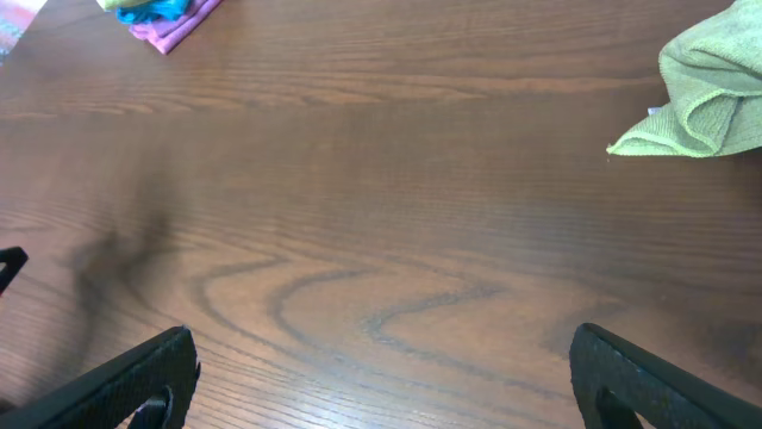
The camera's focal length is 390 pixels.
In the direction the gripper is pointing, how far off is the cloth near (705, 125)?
20 cm.
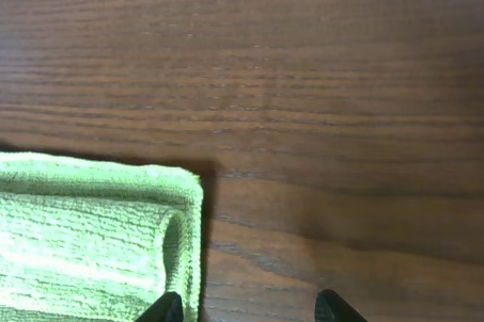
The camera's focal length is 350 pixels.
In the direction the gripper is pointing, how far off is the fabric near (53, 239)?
7 cm.
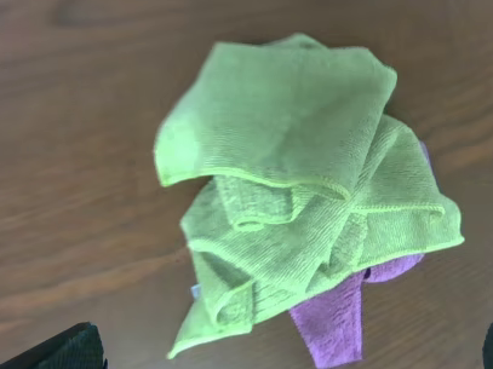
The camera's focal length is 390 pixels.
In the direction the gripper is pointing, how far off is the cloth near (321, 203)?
17 cm.
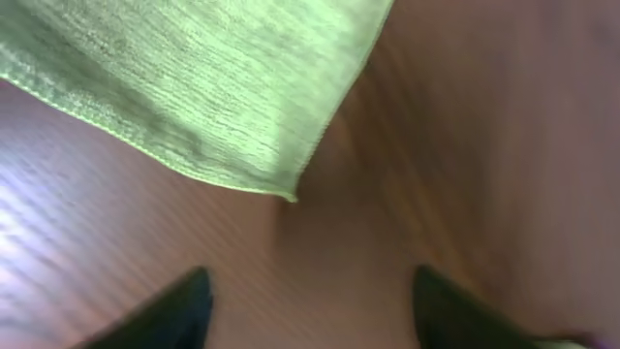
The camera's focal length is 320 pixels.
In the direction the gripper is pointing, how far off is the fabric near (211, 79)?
9 cm.
